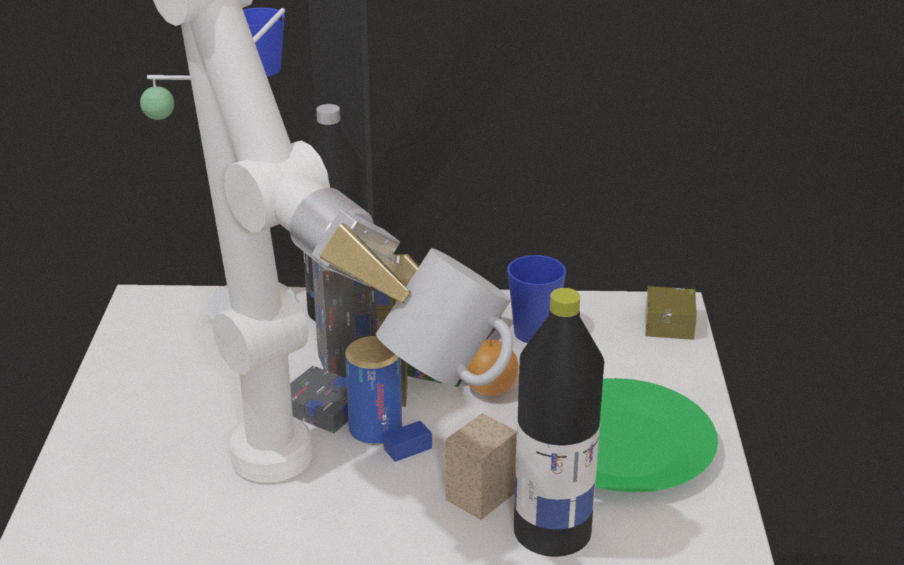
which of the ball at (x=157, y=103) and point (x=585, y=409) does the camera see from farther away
That's the ball at (x=157, y=103).
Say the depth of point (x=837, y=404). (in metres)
Close to 2.80 meters.
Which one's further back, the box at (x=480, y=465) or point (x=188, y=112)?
Point (x=188, y=112) is farther.
